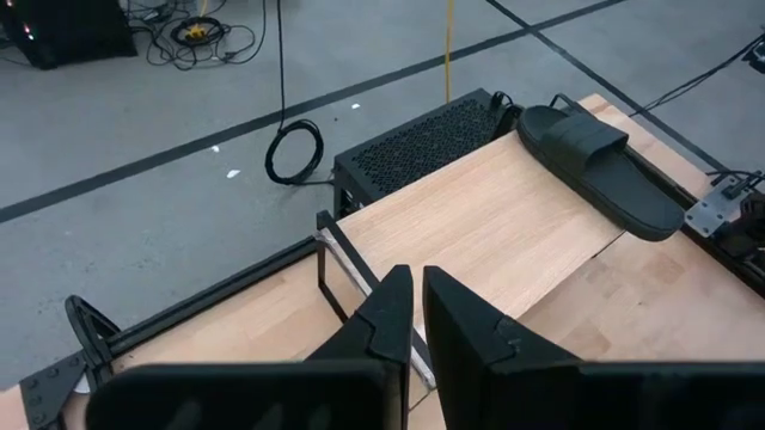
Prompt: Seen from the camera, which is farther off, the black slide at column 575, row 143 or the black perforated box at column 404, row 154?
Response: the black perforated box

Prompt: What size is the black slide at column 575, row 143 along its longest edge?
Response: about 232mm

